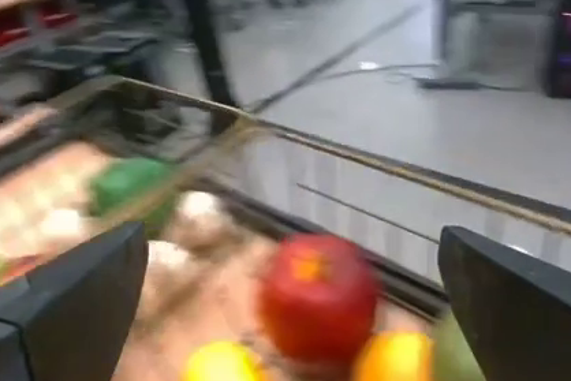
Operator: Horizontal and vertical move so the jaws point at the green fruit located at <459, 378> (centimeters)? Round it.
Robot: 8 centimeters right, then 11 centimeters down.
Operator: From the wrist cam's point of view, where is the lemon located at <224, 378> relative to the gripper's aim, horizontally and vertically (centimeters)? Round it.
Robot: 3 centimeters left, then 14 centimeters down.
Operator: Measured only along the gripper's pointing direction, how far away from the fingertips is the lemon located at <224, 378> (centimeters)? Round it.
Robot: Around 9 centimeters.
